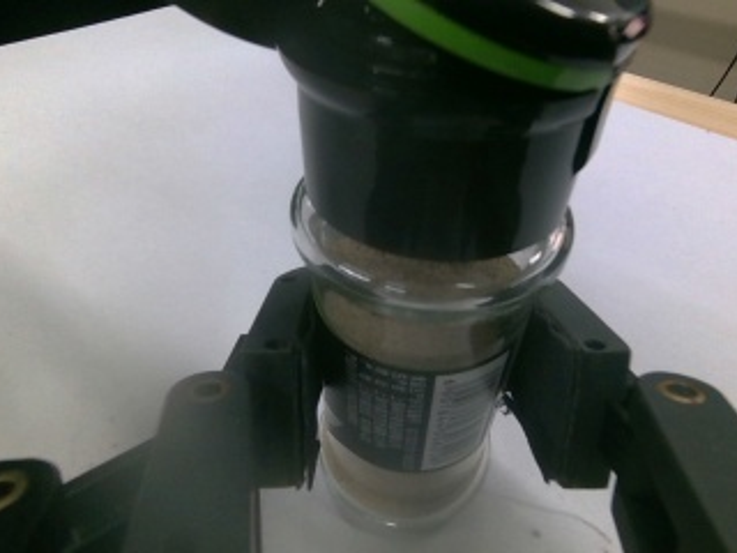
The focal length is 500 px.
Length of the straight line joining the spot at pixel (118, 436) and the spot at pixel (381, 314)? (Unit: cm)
~10.5 centimeters.

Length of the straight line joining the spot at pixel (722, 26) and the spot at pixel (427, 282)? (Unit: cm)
~135.7 centimeters.

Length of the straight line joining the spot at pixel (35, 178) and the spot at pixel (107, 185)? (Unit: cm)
~3.5 centimeters.

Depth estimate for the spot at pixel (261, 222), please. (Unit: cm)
~19.9 centimeters.

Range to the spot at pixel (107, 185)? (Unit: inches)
~8.6 inches.

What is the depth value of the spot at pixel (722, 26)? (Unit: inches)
~41.6 inches.

